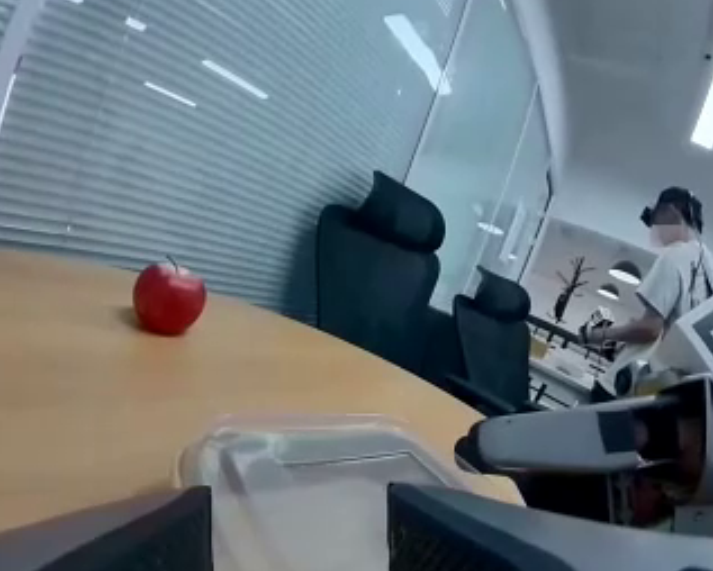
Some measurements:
Prompt: Which object lies further away from the lens, the surface at (428, 248) or the surface at (311, 158)? Tell me briefly.
Response: My answer is the surface at (428, 248).

Prompt: Tell me how far into the scene the surface at (372, 340) sits, measured from the camera. (in cm) Round it. Tell me briefly.
Response: It's about 106 cm away.

Prompt: Along the viewing direction, how far away is the surface at (160, 270), in cm? Round it. Tell me briefly.
Response: Looks like 33 cm.

